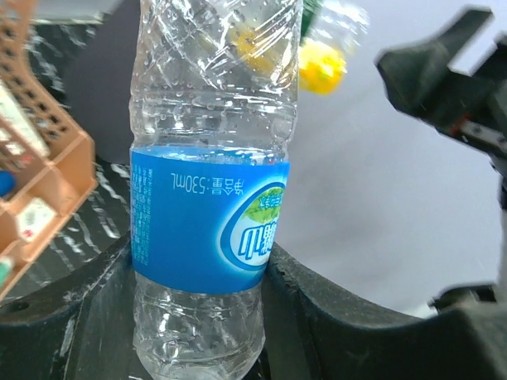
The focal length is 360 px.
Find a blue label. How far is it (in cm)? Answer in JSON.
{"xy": [206, 205], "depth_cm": 9.9}
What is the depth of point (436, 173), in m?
0.727
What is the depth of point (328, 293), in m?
0.083
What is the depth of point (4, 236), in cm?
37.0
